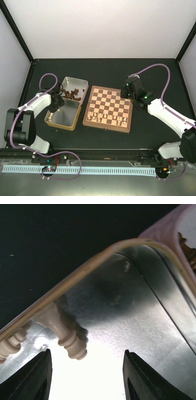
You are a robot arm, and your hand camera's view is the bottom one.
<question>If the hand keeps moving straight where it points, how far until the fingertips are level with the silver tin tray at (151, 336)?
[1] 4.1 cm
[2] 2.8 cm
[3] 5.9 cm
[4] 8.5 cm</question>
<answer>1</answer>
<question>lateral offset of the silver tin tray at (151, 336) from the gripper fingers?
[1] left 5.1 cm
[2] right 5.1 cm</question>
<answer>2</answer>
